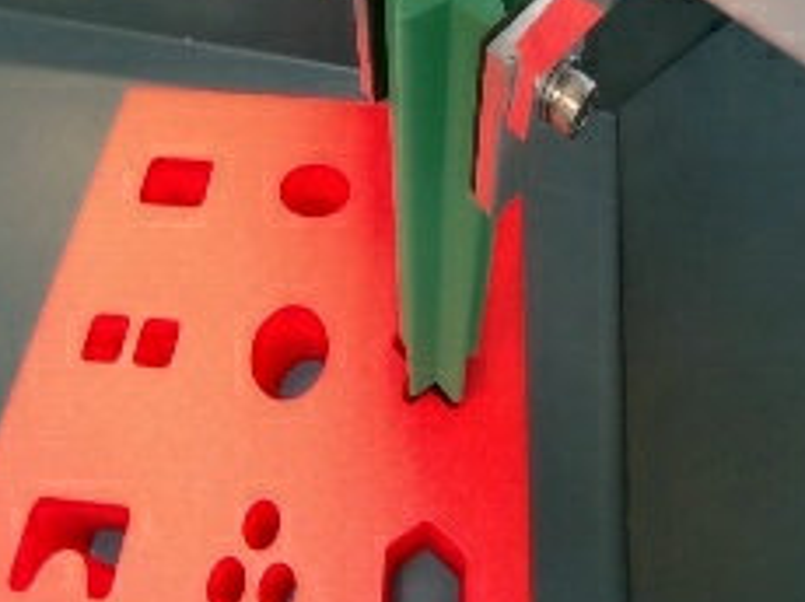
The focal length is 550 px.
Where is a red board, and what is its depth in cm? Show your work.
Pixel: (222, 243)
Opposite edges: (19, 383), (523, 383)
Span in the image = 523 − 19 = 504 px
Real span ≈ 22.6 cm
Distance = focal length × real span / span in the image = 550 × 22.6 / 504 = 24.7 cm
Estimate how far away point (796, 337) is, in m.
0.234
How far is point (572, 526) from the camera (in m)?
0.266
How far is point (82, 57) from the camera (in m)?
0.398
